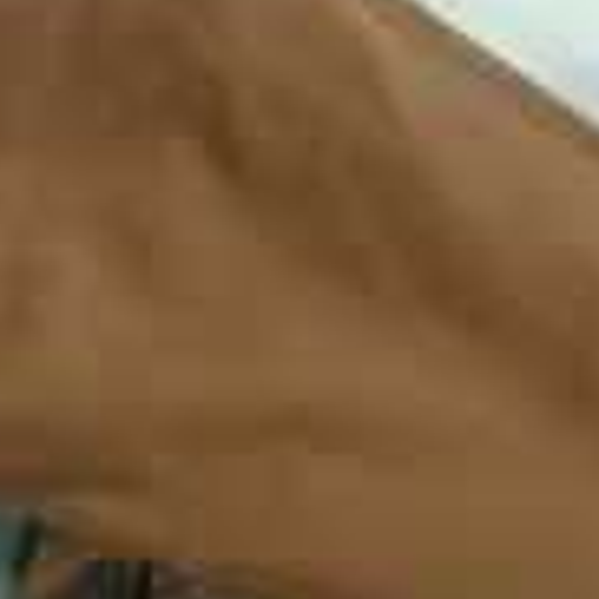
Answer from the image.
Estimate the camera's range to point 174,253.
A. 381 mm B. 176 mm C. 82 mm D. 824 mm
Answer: A
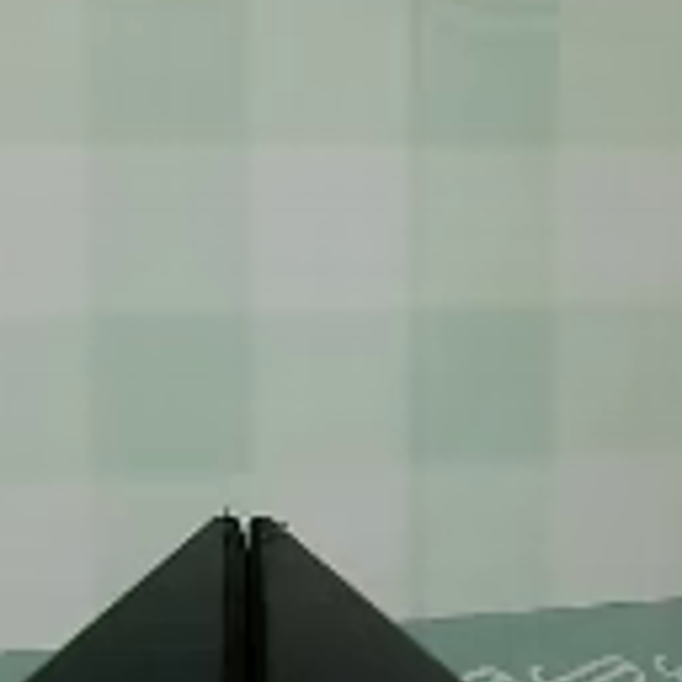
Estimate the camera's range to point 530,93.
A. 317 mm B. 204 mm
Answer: A
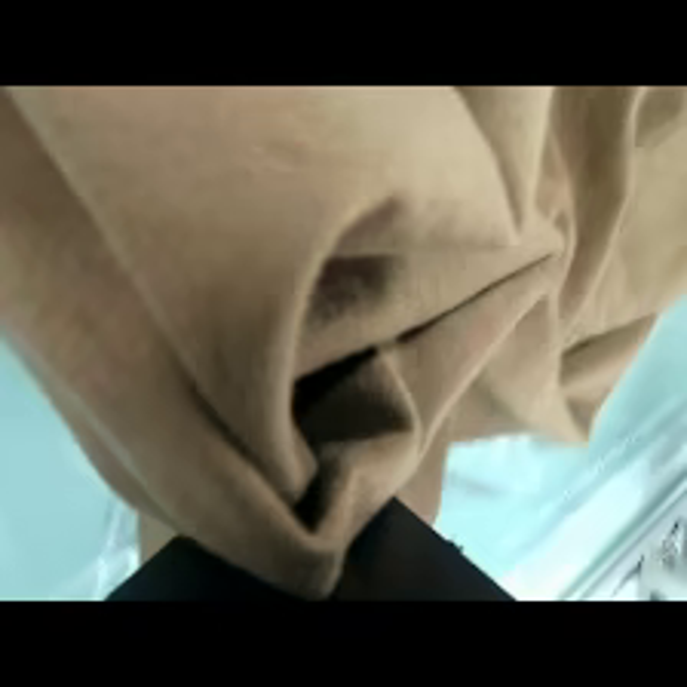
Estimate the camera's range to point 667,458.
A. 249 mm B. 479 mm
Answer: B
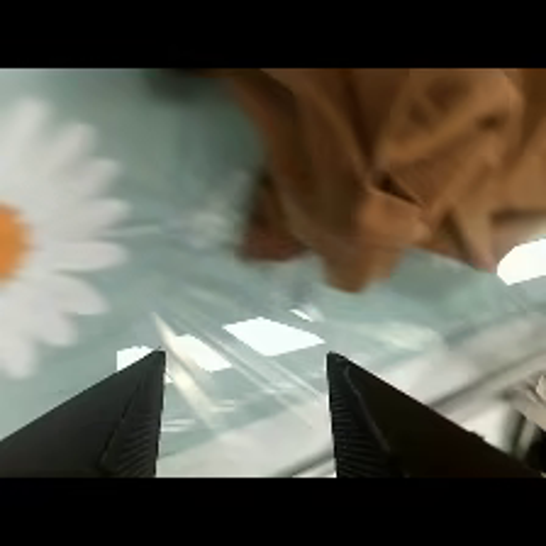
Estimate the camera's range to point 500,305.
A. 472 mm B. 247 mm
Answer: A
